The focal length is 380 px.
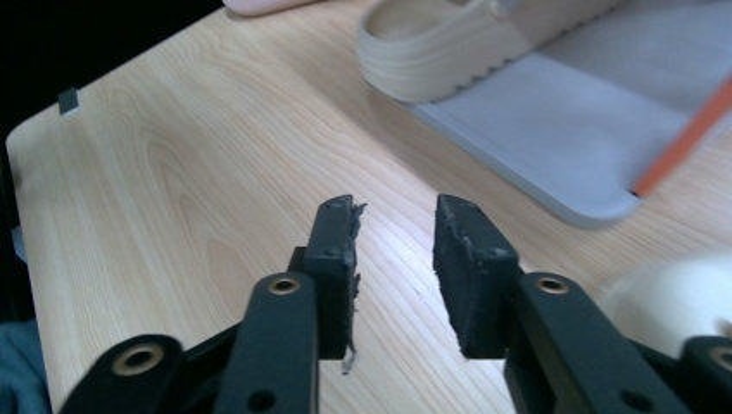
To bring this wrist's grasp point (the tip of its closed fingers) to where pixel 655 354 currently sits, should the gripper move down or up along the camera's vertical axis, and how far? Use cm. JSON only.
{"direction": "down", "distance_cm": 1.9}

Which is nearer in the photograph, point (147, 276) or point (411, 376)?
point (411, 376)

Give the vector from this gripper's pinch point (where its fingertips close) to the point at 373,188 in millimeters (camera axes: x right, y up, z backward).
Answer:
(-3, 19, -152)

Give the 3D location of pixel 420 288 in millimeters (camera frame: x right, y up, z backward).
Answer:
(32, -47, -216)

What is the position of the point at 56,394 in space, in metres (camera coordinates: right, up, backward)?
(-0.188, -0.114, -0.227)

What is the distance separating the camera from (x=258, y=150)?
1.023 ft

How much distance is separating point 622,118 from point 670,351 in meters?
0.170

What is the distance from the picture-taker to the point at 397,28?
29.2 centimetres

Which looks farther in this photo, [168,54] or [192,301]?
[168,54]

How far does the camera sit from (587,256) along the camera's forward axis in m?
0.206

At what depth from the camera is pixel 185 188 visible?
0.305m

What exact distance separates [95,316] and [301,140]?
0.629ft

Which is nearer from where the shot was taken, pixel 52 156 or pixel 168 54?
pixel 52 156

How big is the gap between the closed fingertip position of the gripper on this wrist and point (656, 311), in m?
0.103

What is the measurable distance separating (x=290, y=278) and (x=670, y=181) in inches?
9.71

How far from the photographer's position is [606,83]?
0.262 meters

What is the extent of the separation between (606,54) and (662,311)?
0.739 feet

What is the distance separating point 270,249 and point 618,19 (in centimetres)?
32.6

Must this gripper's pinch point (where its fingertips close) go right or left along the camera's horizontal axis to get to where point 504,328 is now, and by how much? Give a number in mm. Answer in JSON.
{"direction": "right", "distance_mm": 20}

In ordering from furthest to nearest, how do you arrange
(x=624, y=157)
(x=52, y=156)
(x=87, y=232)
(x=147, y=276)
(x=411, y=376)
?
1. (x=52, y=156)
2. (x=87, y=232)
3. (x=147, y=276)
4. (x=624, y=157)
5. (x=411, y=376)

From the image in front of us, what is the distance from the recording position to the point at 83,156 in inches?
14.21

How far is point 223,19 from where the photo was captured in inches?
18.19

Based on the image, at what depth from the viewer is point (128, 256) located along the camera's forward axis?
277 mm

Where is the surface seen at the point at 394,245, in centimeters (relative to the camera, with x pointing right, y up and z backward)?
(1.8, -2.5, -23.5)

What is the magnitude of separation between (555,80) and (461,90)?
0.067 metres

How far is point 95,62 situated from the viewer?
0.456m

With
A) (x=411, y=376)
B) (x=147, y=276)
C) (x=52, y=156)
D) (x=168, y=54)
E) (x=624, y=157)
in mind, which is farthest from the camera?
(x=168, y=54)
